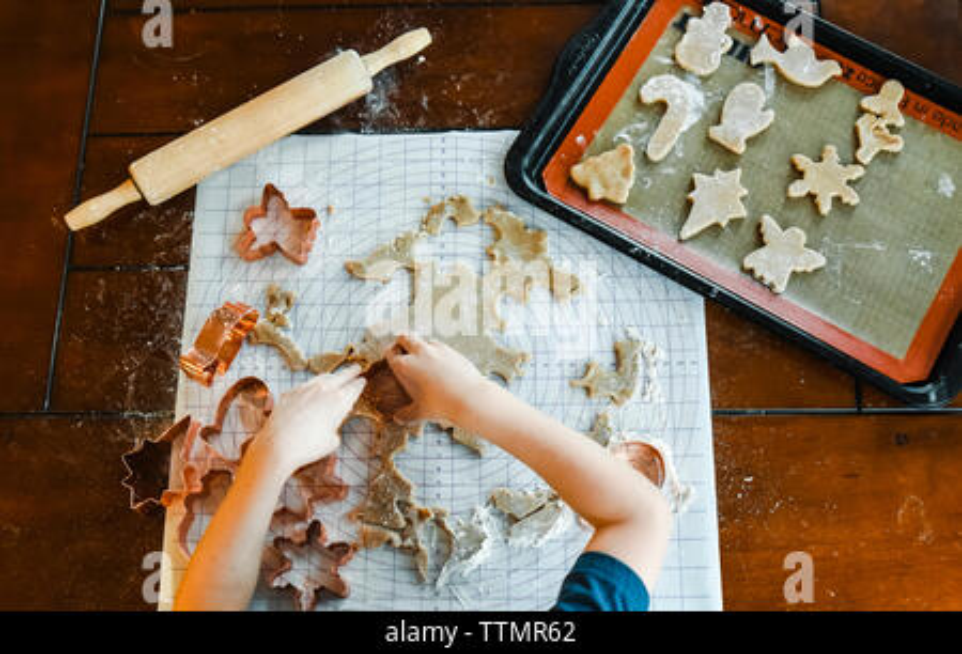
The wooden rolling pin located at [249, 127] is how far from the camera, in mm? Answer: 1255 mm
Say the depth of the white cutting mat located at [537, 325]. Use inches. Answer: 49.6 in
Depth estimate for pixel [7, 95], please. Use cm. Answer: 131.9 cm
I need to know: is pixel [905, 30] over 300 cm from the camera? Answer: no
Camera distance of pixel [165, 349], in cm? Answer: 125.3 cm
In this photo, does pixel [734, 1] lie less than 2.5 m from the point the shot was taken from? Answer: yes
